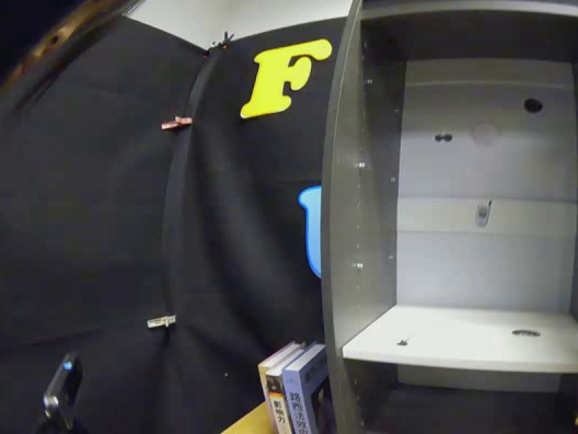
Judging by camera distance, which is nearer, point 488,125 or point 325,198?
point 325,198

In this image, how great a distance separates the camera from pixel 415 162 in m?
0.642

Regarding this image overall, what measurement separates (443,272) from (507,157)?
277mm

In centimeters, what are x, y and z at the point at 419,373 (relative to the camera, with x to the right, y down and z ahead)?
(24.3, 35.1, 59.4)

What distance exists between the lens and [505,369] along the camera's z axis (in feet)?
0.990

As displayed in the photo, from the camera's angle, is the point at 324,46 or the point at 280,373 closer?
the point at 280,373

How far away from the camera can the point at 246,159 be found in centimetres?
106.2

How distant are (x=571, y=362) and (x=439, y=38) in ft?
2.105

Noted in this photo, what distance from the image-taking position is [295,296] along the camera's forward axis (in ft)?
3.054

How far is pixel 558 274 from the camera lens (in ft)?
1.532

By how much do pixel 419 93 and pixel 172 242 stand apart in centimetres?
86.1

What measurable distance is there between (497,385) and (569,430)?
19.6 cm

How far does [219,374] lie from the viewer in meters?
1.035

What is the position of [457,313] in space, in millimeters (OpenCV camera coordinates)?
(276, 183, 512)

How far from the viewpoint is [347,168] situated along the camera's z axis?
465mm

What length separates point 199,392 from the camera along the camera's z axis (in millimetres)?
1058

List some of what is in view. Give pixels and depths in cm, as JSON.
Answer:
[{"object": "cabinet", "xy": [472, 252], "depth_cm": 55.8}]

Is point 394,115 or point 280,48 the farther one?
point 280,48
